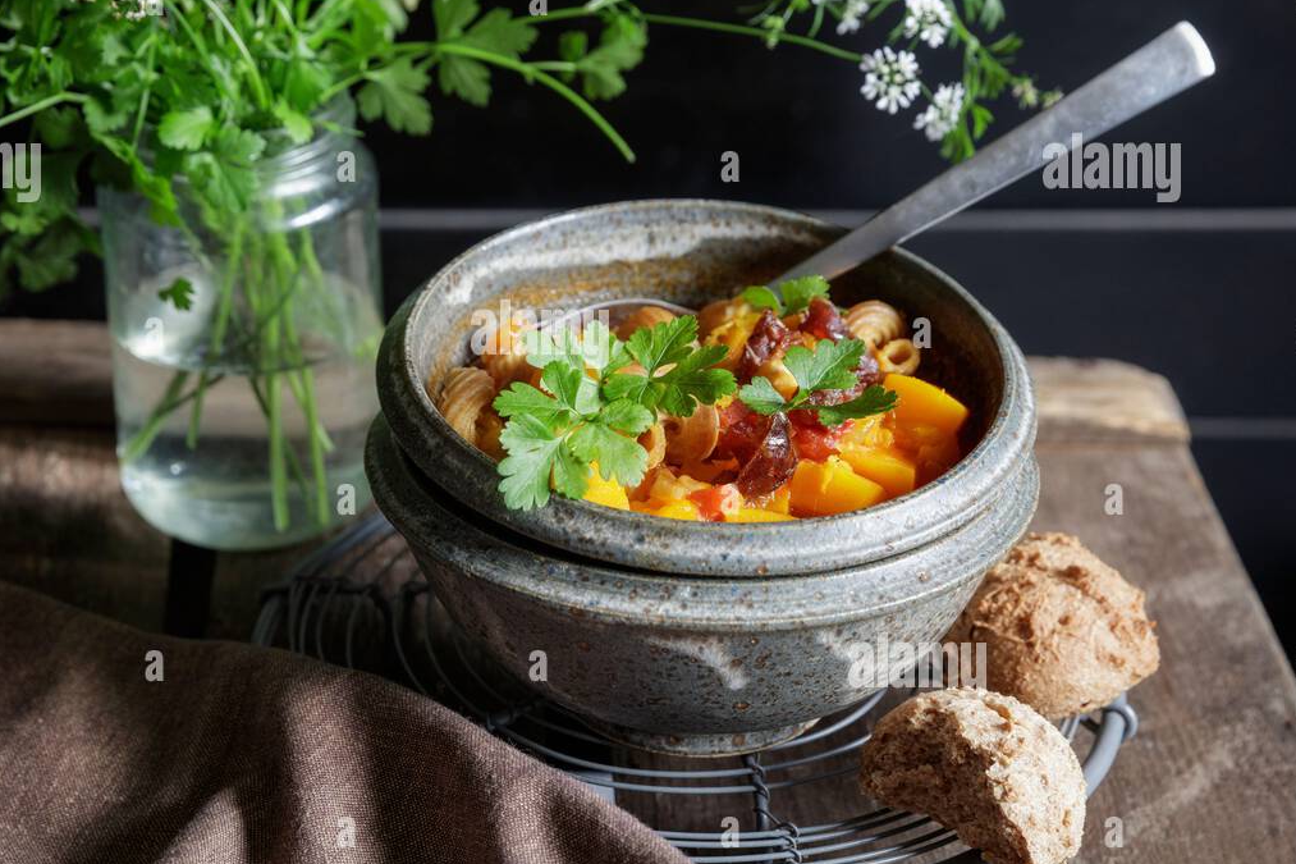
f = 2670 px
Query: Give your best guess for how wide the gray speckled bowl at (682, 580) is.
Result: 14.7 centimetres wide.
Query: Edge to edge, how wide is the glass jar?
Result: About 7.3 centimetres across.
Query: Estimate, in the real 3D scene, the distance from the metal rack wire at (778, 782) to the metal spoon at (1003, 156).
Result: Approximately 16.3 centimetres.
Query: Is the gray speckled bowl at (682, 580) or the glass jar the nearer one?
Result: The nearer one is the gray speckled bowl.
